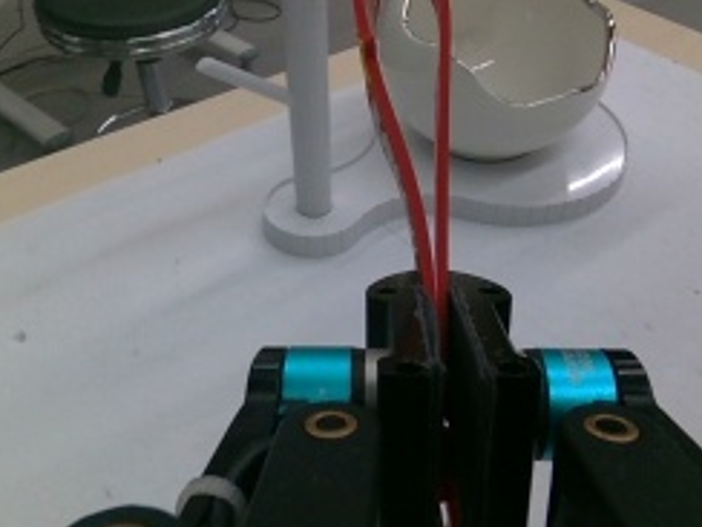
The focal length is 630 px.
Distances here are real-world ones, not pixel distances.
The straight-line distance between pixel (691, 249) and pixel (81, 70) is 178.1 centimeters.
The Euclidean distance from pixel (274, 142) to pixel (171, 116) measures 10.8 centimeters.
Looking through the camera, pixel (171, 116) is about 48.1 centimeters away.
